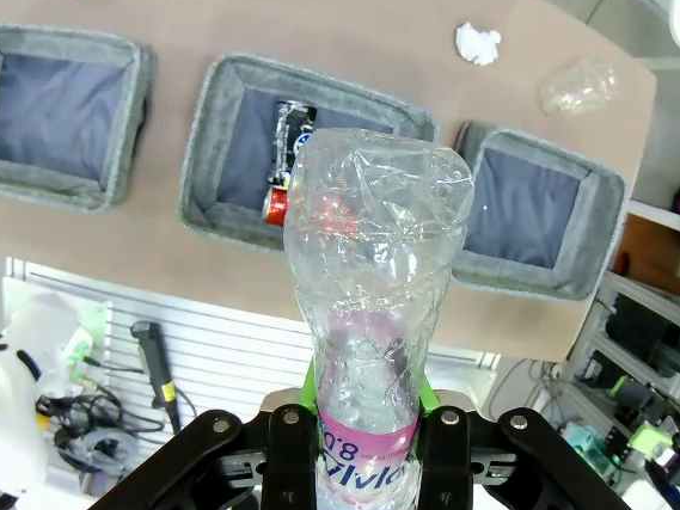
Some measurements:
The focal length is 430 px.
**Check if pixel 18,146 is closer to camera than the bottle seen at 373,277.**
No

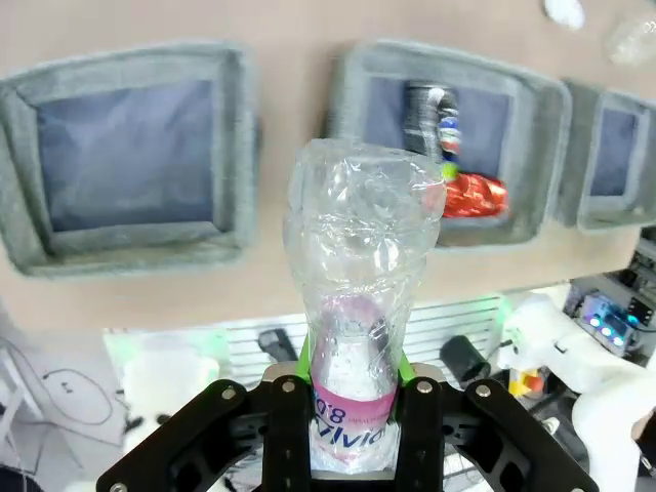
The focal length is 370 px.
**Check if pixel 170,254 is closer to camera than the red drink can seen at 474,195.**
Yes

